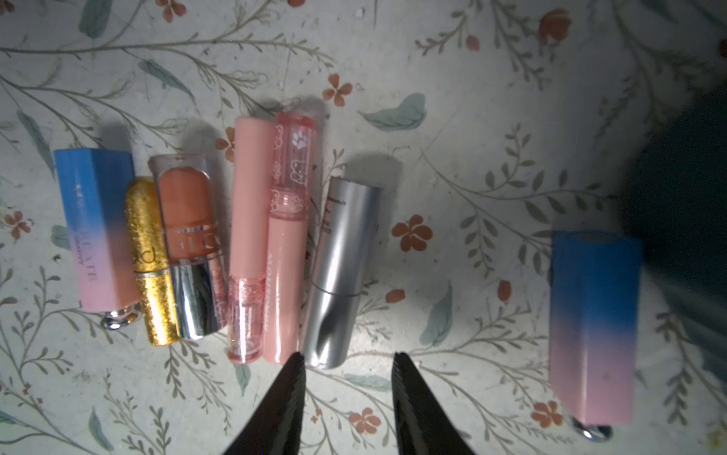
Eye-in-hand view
How far forward until the jaws are level with the silver lipstick, in mm? No need to be exact.
Answer: About 21 mm.
sideways offset the silver lipstick vs gripper
[mm] No need to be exact.
Answer: 5 mm left.
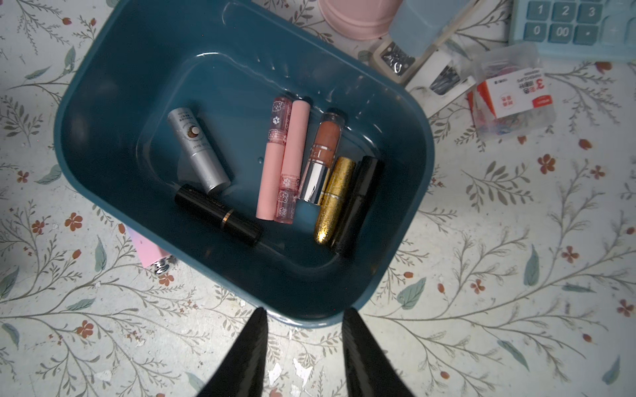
How far forward until the jaws are level with the box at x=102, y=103, in mm? No need to be exact.
Answer: About 120 mm.
sideways offset the box vs gripper
[mm] No need to be exact.
Answer: 162 mm left.
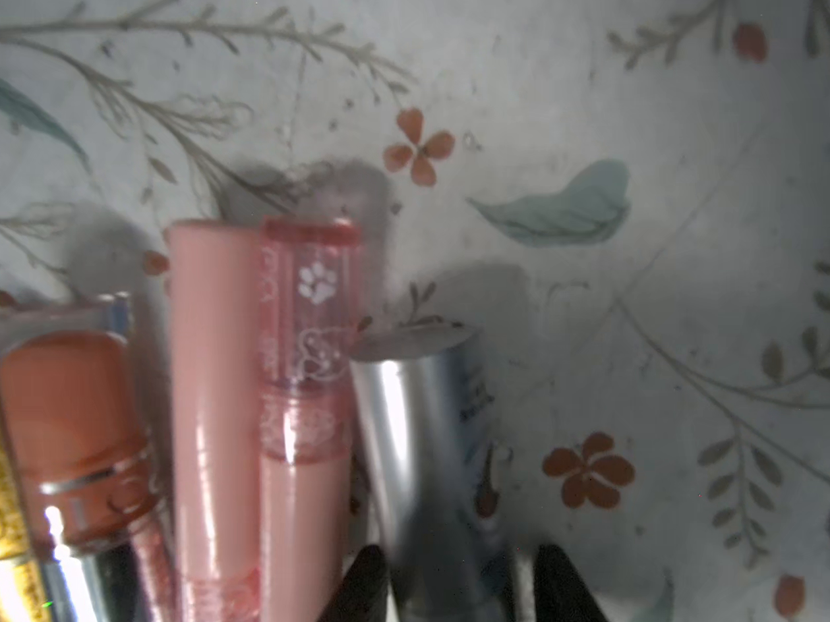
sideways offset the silver lipstick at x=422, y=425 vs gripper
[mm] No need to be exact.
Answer: 8 mm left.
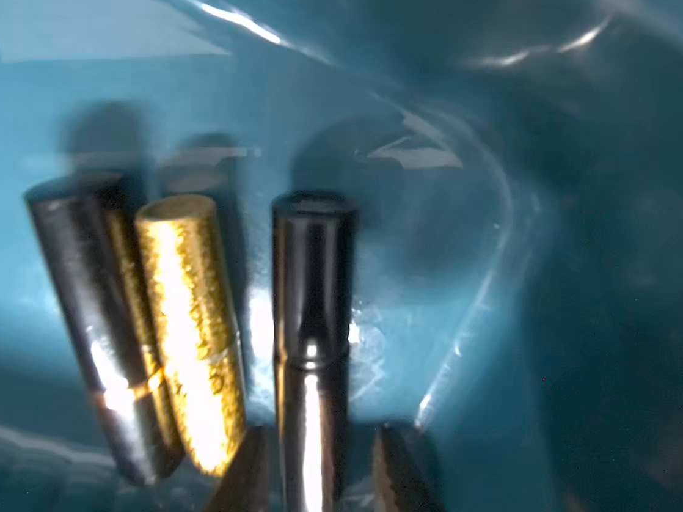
sideways offset the smooth teal storage box at x=76, y=17 vs gripper
[mm] No need to be exact.
Answer: 54 mm left.
